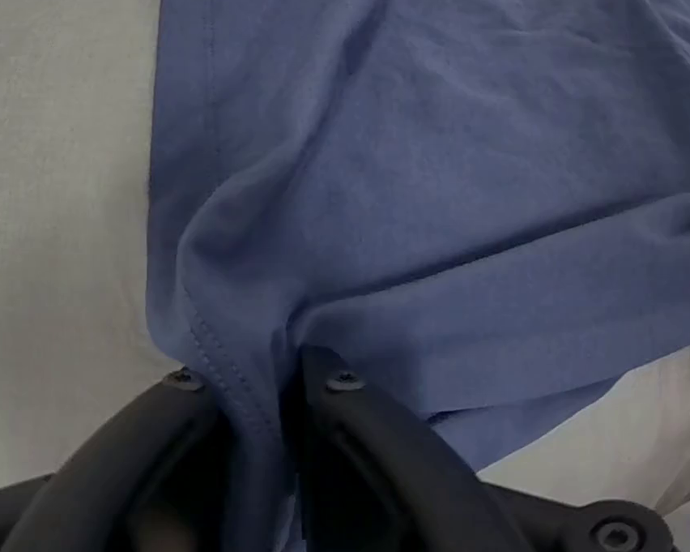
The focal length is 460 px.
whats closer to the camera the spot at pixel 413,503 or the spot at pixel 390,151 The spot at pixel 413,503
please estimate depth for the spot at pixel 313,282
Answer in cm. Approx. 12.7cm
Compute the norm of the vector from the spot at pixel 284,473 to the spot at pixel 42,221. Answer in cm. Approx. 9.6cm
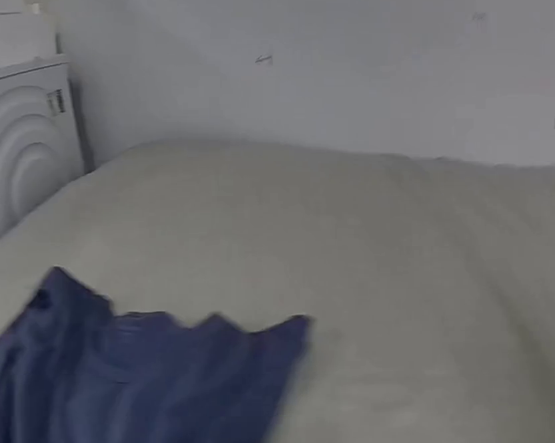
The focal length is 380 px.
whats closer to the camera the spot at pixel 196,193 or the spot at pixel 124,436 The spot at pixel 124,436
please estimate depth for the spot at pixel 462,156
Answer in cm. Approx. 115.4cm
Compute the norm of the vector from the spot at pixel 124,436 to the spot at pixel 196,193. Answer in cm. Approx. 53.7cm
